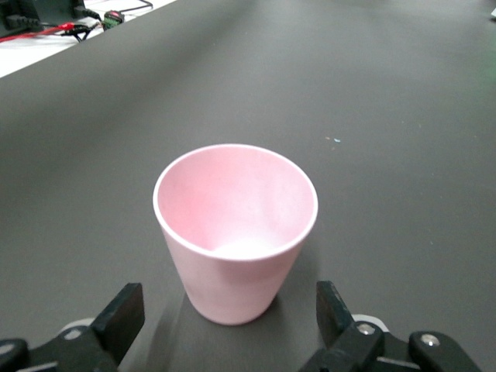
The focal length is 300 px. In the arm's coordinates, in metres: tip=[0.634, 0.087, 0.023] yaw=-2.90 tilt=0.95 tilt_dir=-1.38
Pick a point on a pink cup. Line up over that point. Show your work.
Pink cup: pixel (235, 205)
Going straight down, the gripper lands at: (231, 316)
Error right in the picture ≈ 0.000 m
Error up in the picture ≈ 0.053 m
Picture right, in the arm's axes = (cos(yaw), sin(yaw)) = (cos(-2.90), sin(-2.90)) = (-0.971, -0.239)
Picture up, in the arm's axes = (-sin(yaw), cos(yaw)) = (0.239, -0.971)
Move = error right × picture right + error up × picture up = 0.000 × (-0.971, -0.239) + 0.053 × (0.239, -0.971) = (0.013, -0.051) m
New position = tip + move = (0.634, 0.087) + (0.013, -0.051) = (0.647, 0.036) m
Distance to move = √(0.013² + (-0.051)²) = 0.053 m
Lined up to begin with (within 0.02 m)? 0.053 ≥ 0.02, so no
